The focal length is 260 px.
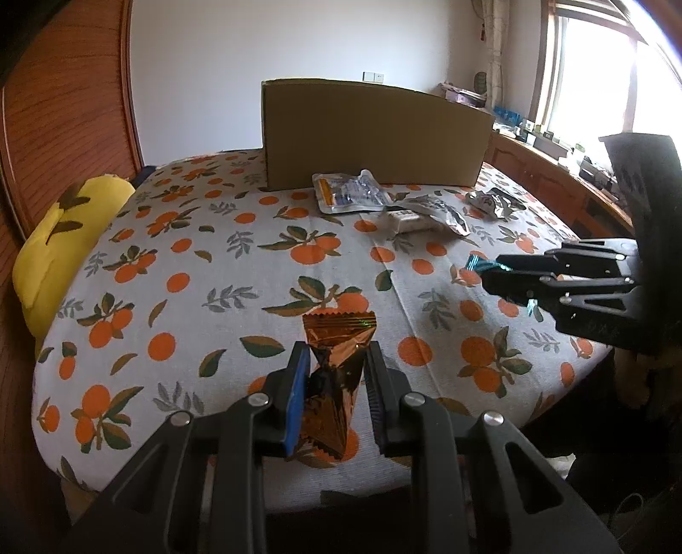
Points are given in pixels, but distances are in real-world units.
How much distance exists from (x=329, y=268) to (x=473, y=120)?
0.281 meters

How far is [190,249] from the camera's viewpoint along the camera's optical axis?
0.197 m

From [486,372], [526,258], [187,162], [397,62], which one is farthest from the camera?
[397,62]

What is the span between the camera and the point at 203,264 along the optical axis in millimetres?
185

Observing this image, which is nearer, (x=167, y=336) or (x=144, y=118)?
(x=167, y=336)

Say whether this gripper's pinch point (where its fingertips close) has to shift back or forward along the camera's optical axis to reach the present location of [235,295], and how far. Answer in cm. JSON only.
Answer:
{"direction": "forward", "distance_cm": 3.6}

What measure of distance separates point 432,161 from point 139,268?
34.9 cm

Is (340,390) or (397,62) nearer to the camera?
(340,390)

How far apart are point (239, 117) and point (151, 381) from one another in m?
2.043

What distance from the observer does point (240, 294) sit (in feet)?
0.549

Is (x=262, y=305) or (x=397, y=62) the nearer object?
(x=262, y=305)

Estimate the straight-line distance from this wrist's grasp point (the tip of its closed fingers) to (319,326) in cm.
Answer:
2.0

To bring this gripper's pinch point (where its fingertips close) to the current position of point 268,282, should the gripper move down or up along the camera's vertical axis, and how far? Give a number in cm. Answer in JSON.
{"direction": "up", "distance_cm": 3.5}

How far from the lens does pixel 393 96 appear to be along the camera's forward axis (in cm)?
22.2

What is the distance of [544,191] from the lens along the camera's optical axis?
1064 millimetres

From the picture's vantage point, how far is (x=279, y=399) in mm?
78

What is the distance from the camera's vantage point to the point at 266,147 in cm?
23.6

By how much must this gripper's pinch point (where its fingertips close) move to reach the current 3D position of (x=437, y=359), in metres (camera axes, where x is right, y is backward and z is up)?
(0.059, -0.012, -0.011)

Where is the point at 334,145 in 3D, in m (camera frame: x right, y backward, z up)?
(-0.005, -0.255, 0.147)

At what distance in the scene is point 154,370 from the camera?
0.391 ft

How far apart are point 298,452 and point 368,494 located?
1.47 inches

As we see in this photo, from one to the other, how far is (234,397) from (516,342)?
0.184 m

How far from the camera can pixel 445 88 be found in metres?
1.630

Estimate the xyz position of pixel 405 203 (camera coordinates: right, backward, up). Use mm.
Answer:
(67, -251, 80)

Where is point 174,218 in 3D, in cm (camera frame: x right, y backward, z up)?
(-17.4, -23.2, 6.7)

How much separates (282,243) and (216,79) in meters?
1.965

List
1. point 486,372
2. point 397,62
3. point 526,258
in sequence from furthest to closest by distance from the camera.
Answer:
1. point 397,62
2. point 526,258
3. point 486,372
